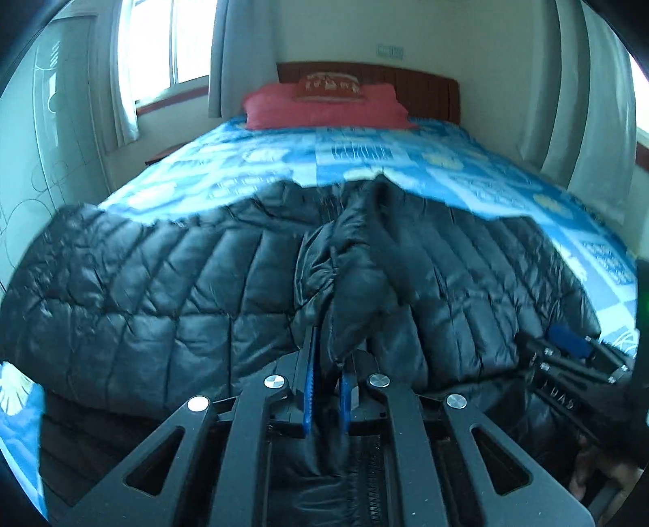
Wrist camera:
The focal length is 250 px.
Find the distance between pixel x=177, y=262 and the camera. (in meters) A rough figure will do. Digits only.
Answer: 0.22
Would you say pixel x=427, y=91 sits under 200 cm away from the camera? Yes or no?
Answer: Yes.
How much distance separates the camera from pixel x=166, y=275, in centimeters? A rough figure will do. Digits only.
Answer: 21
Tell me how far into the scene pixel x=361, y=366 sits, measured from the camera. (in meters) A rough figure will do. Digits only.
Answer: 0.09
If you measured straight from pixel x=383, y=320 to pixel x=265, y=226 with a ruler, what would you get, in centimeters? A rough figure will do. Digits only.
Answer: 17
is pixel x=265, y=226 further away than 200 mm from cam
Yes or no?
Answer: Yes.
